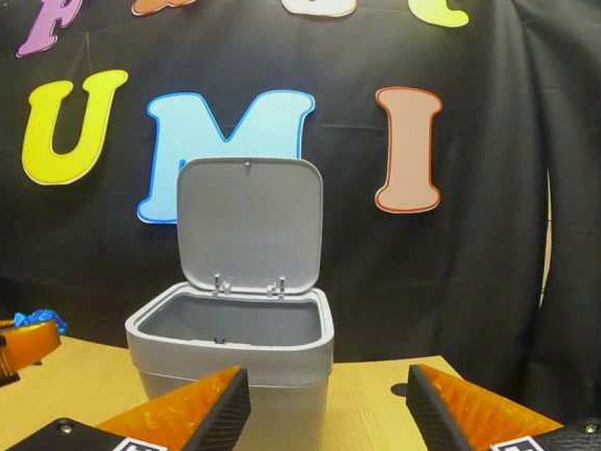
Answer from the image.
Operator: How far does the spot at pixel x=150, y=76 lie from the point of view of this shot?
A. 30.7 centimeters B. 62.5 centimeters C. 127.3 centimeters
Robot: B. 62.5 centimeters
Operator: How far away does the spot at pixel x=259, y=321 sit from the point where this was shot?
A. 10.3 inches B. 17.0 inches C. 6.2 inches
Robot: B. 17.0 inches
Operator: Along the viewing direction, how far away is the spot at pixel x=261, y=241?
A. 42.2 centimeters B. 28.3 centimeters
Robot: A. 42.2 centimeters
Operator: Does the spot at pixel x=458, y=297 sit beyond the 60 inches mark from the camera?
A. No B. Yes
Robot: A. No
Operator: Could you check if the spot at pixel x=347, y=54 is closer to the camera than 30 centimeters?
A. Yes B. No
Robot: B. No
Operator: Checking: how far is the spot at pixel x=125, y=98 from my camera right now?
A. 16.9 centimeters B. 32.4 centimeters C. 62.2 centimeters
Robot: C. 62.2 centimeters
